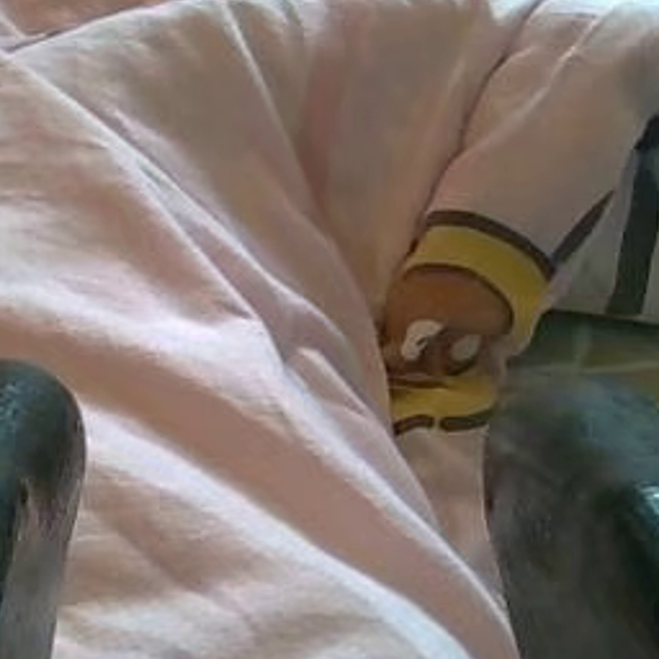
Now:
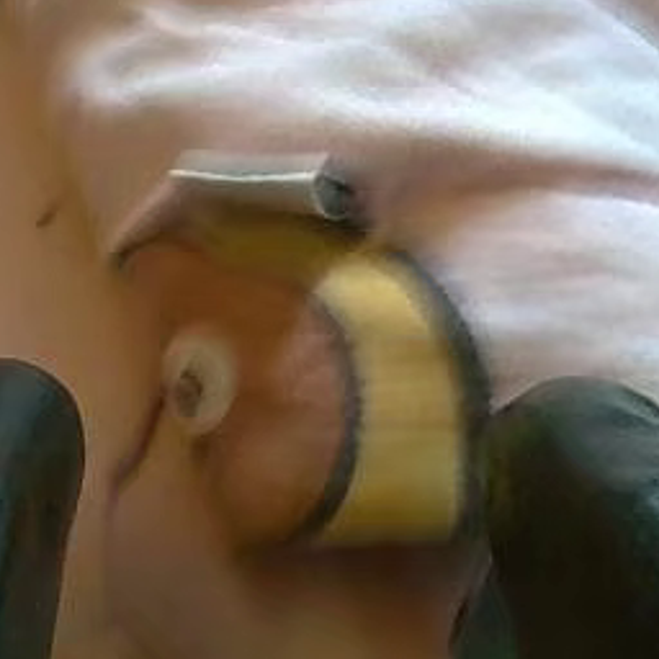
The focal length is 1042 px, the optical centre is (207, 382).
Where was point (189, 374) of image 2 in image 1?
out of view
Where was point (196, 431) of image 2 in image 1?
out of view
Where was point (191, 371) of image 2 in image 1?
out of view
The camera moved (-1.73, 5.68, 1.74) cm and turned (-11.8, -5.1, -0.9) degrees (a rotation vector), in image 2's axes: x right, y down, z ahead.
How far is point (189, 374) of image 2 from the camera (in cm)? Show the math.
Match in image 1: out of view, so can't triangulate
Depth by eye ≈ 13.8 cm
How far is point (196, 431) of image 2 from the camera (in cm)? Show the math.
Match in image 1: out of view, so can't triangulate
Depth by eye ≈ 14.1 cm
